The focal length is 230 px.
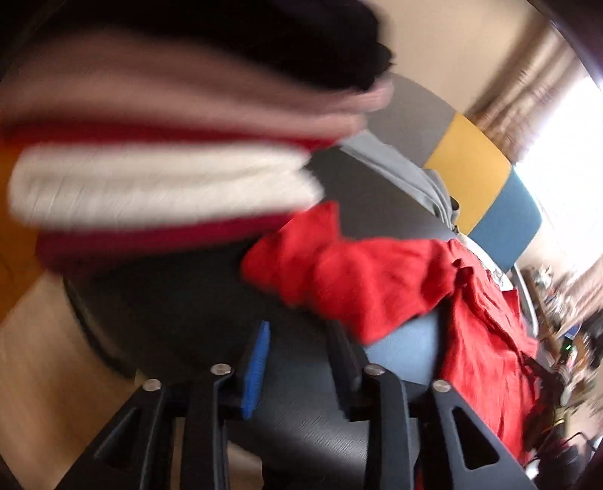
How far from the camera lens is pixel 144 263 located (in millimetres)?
153

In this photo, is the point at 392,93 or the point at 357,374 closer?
the point at 357,374

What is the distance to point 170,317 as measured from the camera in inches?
5.49

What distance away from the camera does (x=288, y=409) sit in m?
0.132

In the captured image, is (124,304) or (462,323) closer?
(124,304)

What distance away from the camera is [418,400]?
0.214 feet

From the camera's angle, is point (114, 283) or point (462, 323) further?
point (462, 323)

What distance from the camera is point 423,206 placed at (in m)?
0.487

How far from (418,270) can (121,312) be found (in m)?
0.290

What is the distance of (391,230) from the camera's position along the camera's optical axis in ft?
1.099

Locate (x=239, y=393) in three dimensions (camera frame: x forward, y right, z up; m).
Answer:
(0.075, -0.021, -0.049)

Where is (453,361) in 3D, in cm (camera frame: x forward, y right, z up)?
(18.2, 16.2, -10.3)

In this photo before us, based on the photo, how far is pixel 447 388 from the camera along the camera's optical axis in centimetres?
6.3

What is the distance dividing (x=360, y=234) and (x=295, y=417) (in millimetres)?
229

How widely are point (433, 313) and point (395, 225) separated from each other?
164mm

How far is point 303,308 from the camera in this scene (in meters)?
0.186

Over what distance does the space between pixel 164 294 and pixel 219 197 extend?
8.2cm

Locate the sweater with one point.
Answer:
(377, 287)
